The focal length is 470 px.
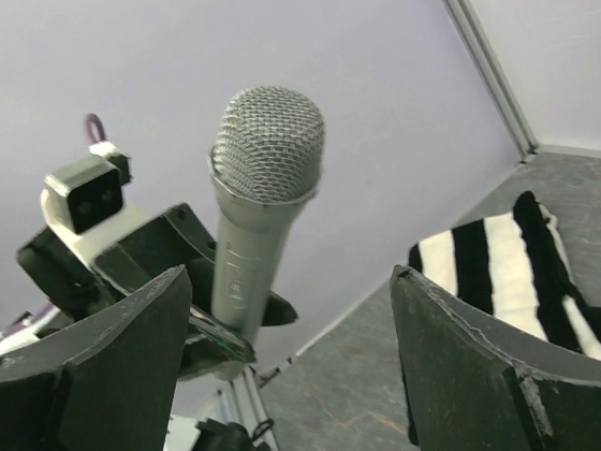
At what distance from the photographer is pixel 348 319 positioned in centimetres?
84.3

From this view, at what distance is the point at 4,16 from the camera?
661 millimetres

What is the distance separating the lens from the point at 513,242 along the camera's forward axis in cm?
69.6

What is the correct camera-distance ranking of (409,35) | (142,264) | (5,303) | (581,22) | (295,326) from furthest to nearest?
(295,326)
(409,35)
(5,303)
(581,22)
(142,264)

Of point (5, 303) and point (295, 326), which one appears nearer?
point (5, 303)

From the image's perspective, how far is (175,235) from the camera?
0.324m

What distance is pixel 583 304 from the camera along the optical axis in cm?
52.8

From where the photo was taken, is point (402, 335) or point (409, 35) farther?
point (409, 35)

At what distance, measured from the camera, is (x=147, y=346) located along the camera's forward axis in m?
0.103

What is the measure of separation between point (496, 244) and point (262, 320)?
0.540m

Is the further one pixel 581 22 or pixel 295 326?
pixel 295 326

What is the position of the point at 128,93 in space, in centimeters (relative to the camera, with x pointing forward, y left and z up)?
(73.3, 27.5, 21.0)

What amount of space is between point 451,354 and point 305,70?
76.9cm

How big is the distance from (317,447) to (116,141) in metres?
0.559

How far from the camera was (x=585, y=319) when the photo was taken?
0.504 m

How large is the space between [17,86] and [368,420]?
0.706 m

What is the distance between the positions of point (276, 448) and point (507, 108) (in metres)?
0.755

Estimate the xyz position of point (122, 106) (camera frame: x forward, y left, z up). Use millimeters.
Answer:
(735, 284, 190)

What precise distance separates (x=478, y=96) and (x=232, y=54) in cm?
48.6

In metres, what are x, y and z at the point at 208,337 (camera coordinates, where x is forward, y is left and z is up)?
(0.280, 0.055, -0.068)

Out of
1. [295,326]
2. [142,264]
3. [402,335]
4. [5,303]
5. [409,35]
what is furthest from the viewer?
[295,326]

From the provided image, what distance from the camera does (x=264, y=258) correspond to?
22.7cm

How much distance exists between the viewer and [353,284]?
93.3 centimetres
